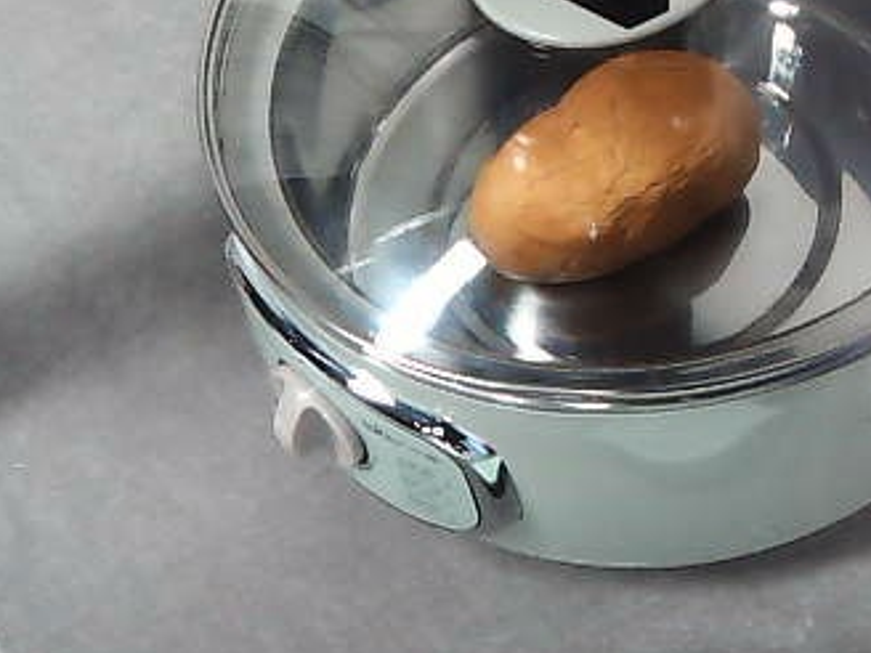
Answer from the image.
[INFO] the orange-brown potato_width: 58 millimeters.
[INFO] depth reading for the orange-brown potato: 360 millimeters.
